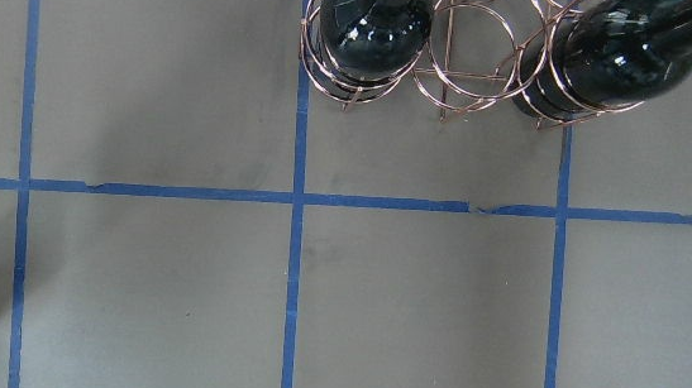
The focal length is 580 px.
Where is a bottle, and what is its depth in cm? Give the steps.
Position in the image: (623, 53)
Endpoints: (591, 9), (618, 105)
Span in pixels = √((618 - 591)² + (105 - 9)²) = 100 px
Physical span ≈ 6.5 cm
Distance from the camera = focal length × physical span / span in pixels = 580 × 6.5 / 100 = 37.7 cm
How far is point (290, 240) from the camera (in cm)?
52.5
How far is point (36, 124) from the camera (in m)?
0.520
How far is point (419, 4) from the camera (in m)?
0.345
